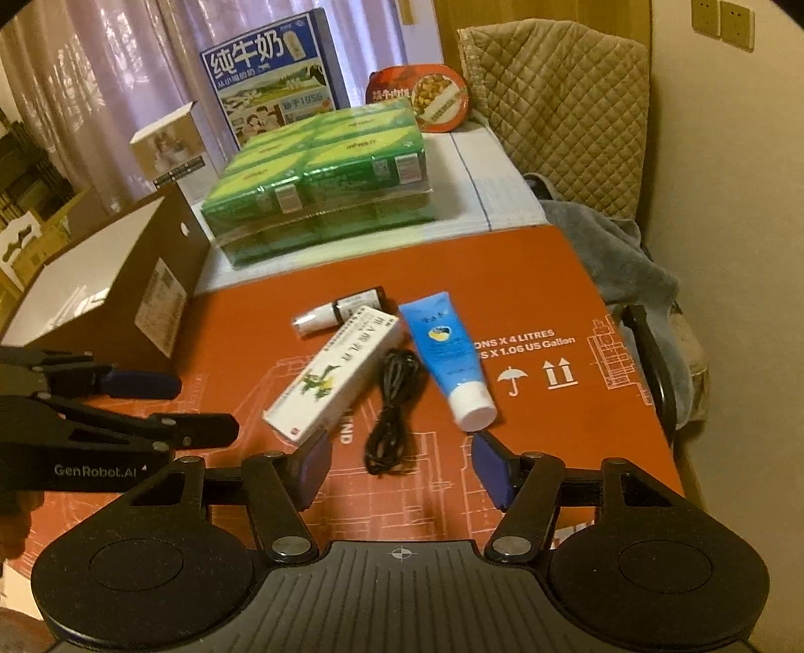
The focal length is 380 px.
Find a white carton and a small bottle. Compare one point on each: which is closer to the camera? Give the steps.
White carton: pixel (322, 393), depth: about 26.8 cm
Small bottle: pixel (327, 316), depth: about 33.2 cm
Compare the depths: 26.8 < 33.2
Closer: white carton
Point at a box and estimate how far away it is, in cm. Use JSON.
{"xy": [169, 148], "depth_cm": 51.5}
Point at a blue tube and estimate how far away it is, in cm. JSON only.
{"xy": [445, 345], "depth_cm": 29.4}
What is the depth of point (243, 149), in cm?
47.7
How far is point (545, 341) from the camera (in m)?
0.291
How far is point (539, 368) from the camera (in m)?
0.276
